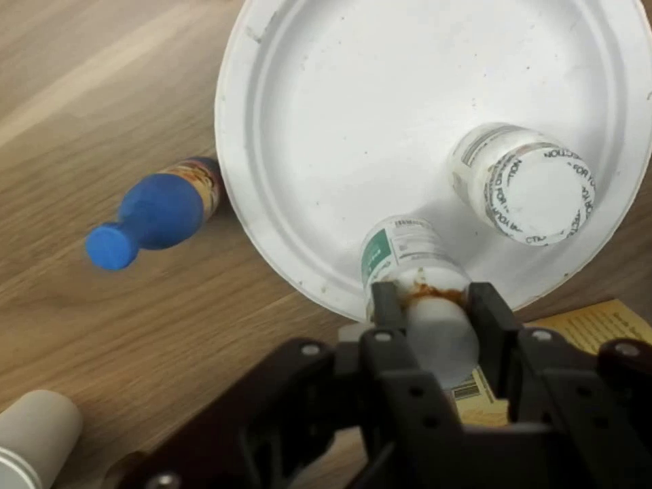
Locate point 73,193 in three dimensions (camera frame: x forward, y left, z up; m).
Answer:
(0.287, 0.142, 0.029)

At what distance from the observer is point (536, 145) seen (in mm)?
187

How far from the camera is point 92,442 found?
0.342 m

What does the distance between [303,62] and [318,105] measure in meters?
0.022

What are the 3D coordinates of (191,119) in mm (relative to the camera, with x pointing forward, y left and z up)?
(271, 72, 67)

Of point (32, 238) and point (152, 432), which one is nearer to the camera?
point (32, 238)

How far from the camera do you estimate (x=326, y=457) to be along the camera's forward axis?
340mm

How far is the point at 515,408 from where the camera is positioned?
5.02 inches

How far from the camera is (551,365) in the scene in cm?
11.1

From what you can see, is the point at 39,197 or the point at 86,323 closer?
the point at 39,197

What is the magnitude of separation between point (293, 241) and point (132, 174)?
0.098 m

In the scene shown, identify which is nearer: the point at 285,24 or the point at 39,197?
the point at 285,24

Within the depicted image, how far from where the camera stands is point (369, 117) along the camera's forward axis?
0.263 m

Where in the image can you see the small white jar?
[541,193]

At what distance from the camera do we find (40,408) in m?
0.314

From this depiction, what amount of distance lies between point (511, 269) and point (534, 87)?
98 mm

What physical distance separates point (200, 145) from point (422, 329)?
176 mm

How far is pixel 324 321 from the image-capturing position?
0.304 m
